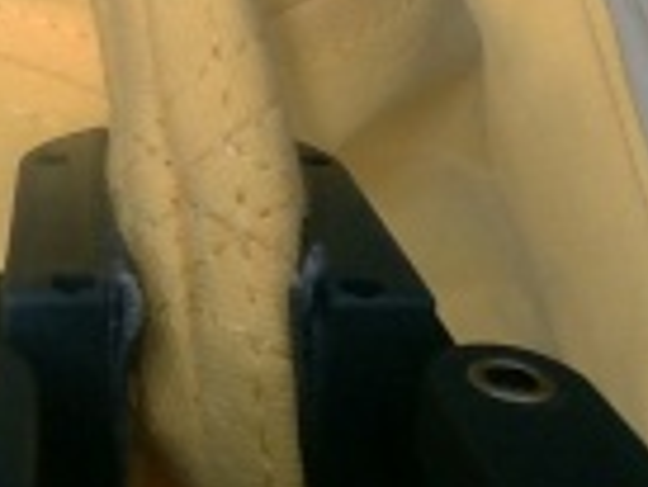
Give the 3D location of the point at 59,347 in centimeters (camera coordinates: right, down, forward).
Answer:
(-2.0, 0.8, 7.7)

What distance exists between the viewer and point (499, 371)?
0.08 m

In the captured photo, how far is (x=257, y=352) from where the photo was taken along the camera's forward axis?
0.286ft

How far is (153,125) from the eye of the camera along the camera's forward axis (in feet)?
0.29

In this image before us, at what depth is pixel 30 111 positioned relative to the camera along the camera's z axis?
0.400 feet

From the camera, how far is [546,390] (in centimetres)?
7.8

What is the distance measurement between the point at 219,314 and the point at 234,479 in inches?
0.55

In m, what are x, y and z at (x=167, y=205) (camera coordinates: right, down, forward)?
(-0.013, -0.003, 0.089)

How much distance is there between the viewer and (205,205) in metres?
0.09

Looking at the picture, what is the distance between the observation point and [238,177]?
0.09 metres

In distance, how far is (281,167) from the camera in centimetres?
9.0

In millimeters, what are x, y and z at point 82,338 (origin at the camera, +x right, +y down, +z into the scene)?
(-18, 7, 77)

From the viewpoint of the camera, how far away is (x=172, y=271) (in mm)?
89
